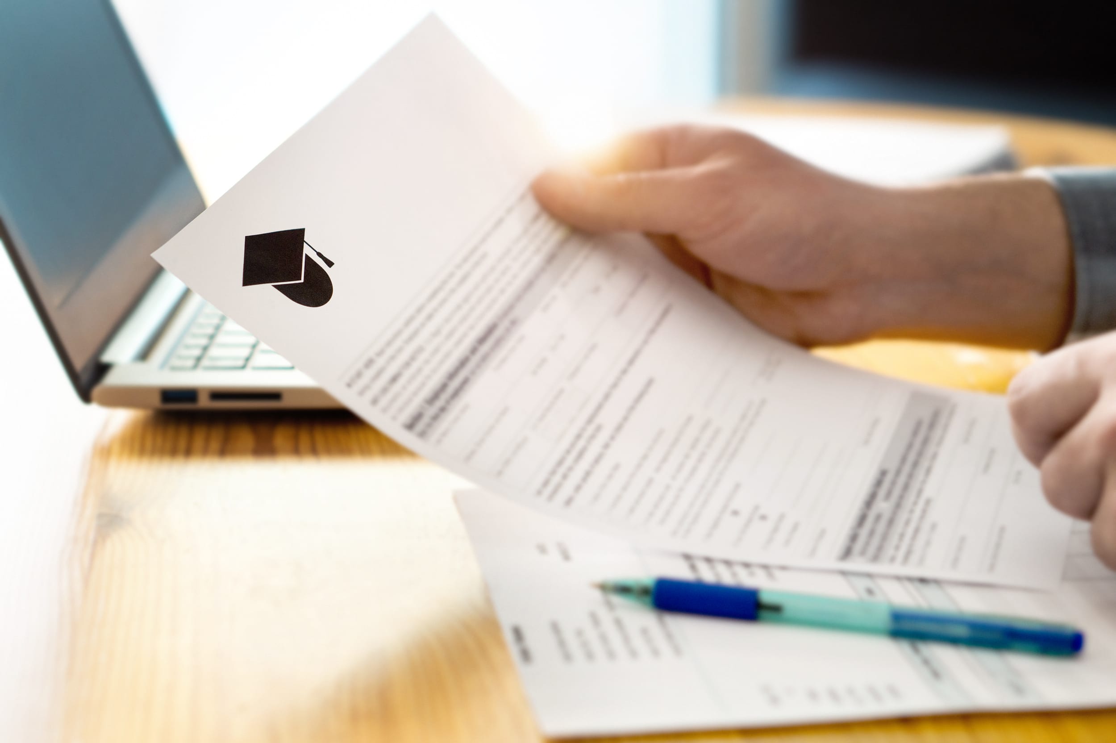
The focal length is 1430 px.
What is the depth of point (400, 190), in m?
0.428
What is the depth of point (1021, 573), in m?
0.401
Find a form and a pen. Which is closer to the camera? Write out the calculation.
Form: pixel (590, 352), depth ≈ 44.8 cm
Pen: pixel (848, 615), depth ≈ 37.7 cm
Comparison: 37.7 < 44.8
Closer to the camera: pen
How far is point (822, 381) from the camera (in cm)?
48.1
